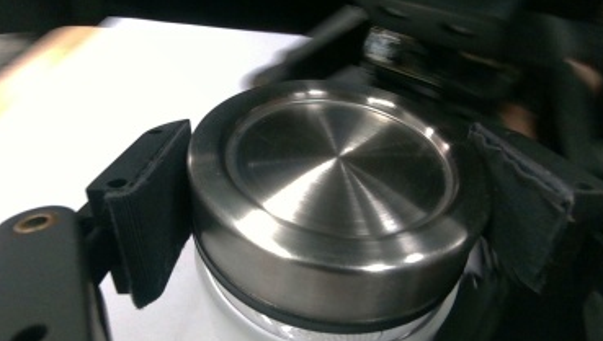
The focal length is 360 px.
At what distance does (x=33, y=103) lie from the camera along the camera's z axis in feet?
1.381

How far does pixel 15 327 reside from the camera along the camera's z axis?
4.8 cm

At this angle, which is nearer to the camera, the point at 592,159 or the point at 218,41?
the point at 592,159

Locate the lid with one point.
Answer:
(340, 172)

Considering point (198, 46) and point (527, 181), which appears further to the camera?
point (198, 46)

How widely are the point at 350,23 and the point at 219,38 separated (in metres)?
0.413

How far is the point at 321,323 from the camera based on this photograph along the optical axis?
0.237 ft

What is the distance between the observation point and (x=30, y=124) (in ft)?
1.298

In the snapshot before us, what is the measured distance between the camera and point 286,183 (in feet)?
0.261

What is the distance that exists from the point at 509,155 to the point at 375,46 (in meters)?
0.061

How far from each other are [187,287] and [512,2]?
263 millimetres

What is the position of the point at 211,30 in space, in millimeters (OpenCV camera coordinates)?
(-130, -204, 518)

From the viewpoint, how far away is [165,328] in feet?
0.812

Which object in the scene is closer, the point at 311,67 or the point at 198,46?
the point at 311,67

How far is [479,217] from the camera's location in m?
0.075

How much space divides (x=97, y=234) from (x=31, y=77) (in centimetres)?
51.1

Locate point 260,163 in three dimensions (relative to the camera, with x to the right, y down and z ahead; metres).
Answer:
(-0.010, -0.002, 0.084)

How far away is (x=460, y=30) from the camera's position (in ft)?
0.286
